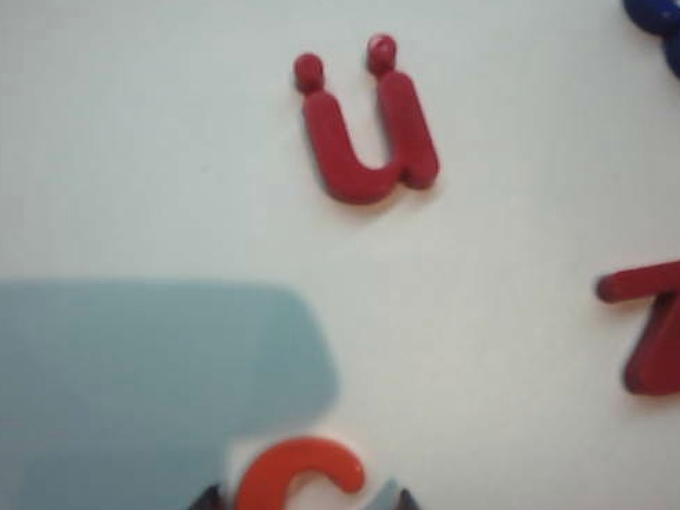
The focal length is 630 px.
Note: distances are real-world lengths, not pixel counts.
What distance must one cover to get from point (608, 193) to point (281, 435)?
0.245 ft

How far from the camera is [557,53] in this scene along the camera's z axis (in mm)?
121

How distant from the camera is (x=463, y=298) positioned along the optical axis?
0.371 feet

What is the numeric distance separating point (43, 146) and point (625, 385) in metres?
0.113

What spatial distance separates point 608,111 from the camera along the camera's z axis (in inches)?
4.69

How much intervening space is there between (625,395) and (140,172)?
0.096m

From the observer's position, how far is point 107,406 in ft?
0.358

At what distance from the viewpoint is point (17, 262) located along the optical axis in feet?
0.370

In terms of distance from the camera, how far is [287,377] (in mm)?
110

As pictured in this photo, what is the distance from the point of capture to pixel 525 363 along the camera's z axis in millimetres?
111

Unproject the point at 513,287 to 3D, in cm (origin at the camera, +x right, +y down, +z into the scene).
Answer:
(3.2, 0.6, 11.3)

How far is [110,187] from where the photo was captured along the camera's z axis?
0.115 meters

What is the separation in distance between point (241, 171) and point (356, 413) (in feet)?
0.158

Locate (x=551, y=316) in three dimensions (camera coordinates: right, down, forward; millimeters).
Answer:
(39, 11, 113)

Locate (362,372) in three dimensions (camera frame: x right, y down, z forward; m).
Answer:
(0.004, 0.021, 0.111)

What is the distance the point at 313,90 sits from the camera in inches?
4.64
